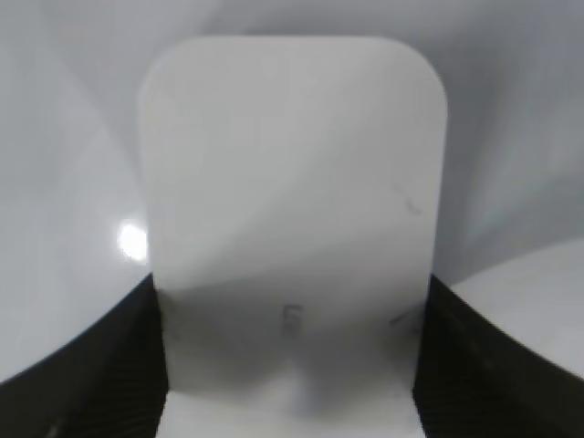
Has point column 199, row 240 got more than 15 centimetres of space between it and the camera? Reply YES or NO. NO
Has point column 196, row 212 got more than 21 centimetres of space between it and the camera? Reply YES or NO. NO
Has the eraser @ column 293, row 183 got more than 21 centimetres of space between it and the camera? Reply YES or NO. NO
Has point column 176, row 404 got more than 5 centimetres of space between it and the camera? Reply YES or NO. YES
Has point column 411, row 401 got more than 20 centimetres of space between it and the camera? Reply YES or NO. NO
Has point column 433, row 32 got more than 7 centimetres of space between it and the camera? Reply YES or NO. YES
